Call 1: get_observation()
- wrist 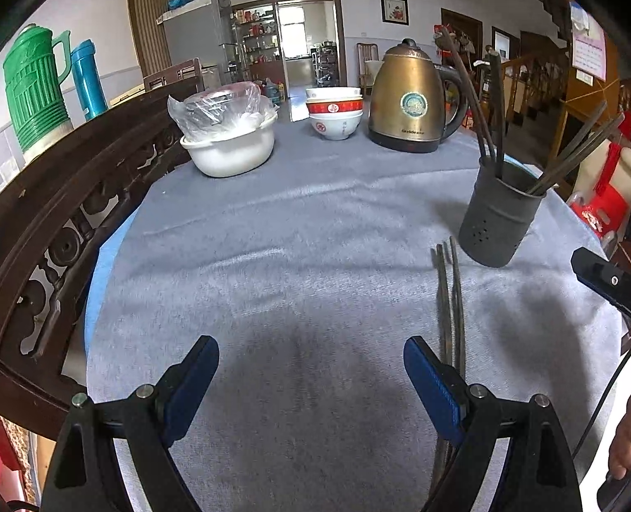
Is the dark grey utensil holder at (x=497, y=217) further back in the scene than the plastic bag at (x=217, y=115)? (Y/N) N
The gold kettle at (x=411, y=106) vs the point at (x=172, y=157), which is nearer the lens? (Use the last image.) gold kettle at (x=411, y=106)
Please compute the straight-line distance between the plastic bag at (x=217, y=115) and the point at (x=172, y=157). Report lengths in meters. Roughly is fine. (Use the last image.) 0.33
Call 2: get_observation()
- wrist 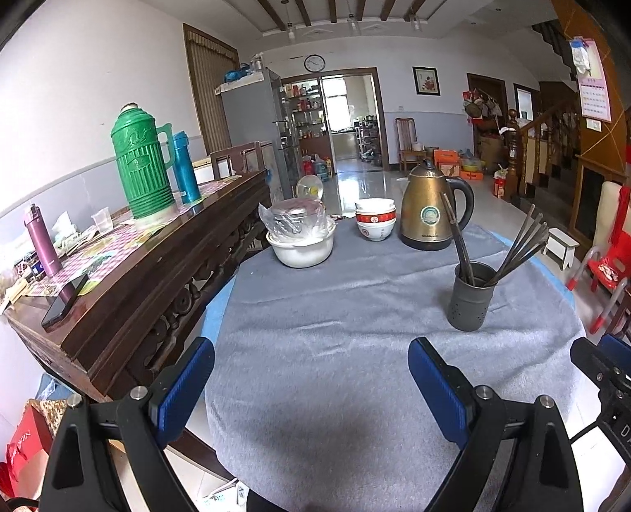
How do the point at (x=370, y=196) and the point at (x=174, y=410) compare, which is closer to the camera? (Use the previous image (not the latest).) point at (x=174, y=410)
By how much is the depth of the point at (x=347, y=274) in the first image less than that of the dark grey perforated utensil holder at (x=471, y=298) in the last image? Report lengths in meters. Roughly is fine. 0.11
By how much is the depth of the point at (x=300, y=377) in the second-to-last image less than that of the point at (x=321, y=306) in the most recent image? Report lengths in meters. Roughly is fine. 0.34
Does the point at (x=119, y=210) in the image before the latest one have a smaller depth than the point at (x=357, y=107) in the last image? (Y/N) Y
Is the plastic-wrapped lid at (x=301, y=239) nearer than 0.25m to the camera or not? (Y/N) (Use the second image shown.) N
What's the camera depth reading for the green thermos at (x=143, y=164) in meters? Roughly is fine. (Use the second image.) 0.48
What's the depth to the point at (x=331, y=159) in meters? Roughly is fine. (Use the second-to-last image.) 0.43
